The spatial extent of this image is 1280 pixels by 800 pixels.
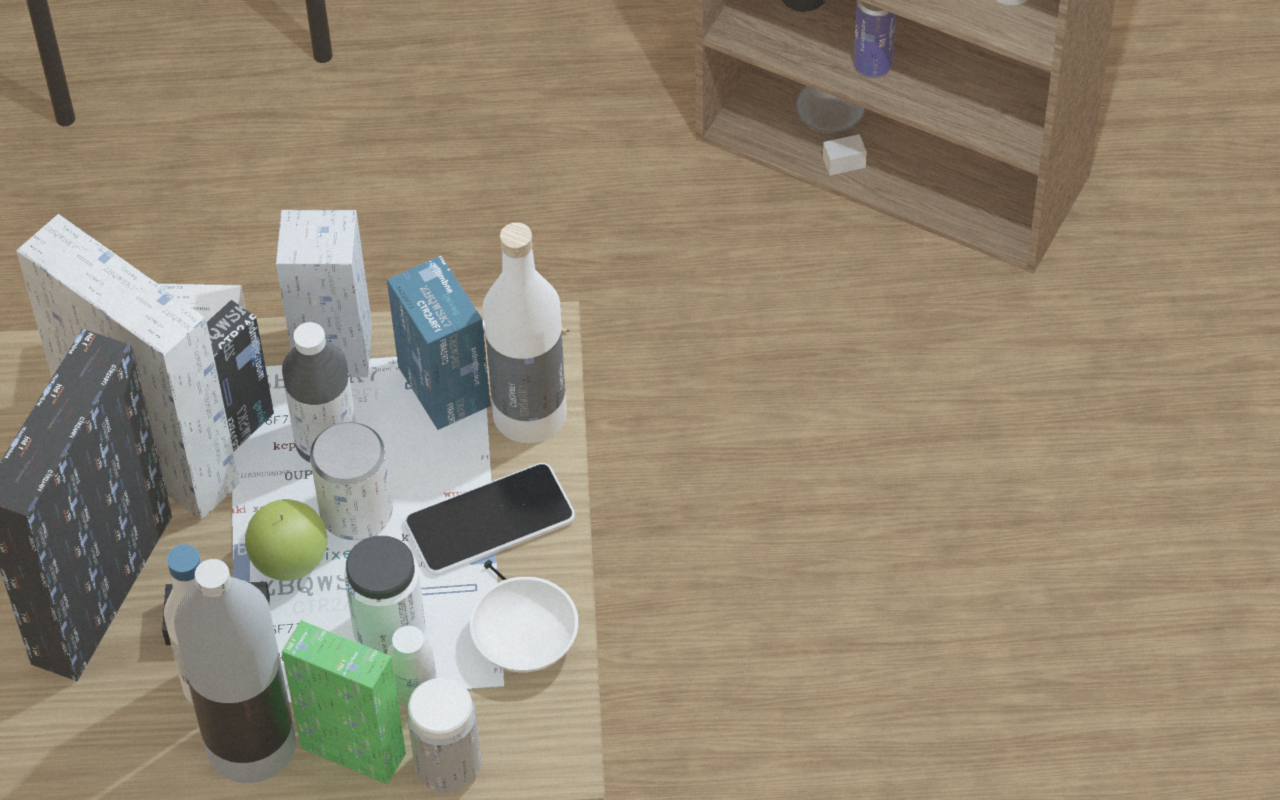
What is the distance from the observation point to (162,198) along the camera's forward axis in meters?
4.838

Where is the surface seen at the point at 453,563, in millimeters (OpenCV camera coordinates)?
(-186, 163, 3427)

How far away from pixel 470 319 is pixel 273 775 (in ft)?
1.609

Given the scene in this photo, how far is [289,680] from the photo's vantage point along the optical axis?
3211mm

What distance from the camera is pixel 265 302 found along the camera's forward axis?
473.1 centimetres

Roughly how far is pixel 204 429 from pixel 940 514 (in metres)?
1.412

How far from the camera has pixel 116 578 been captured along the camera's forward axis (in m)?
3.381

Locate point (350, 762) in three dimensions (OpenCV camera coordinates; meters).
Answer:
(-0.277, 0.347, 3.295)

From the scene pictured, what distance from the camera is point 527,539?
3446 millimetres

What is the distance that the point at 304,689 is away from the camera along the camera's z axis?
10.536 ft

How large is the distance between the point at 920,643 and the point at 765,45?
864mm

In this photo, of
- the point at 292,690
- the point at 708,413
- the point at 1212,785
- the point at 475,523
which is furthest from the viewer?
the point at 708,413

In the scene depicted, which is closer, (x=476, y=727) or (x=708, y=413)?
(x=476, y=727)

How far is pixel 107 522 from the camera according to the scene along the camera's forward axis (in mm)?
3313

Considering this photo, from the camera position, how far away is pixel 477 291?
473.5 centimetres

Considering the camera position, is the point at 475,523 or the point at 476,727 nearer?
the point at 476,727

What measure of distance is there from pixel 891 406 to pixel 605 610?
495 mm
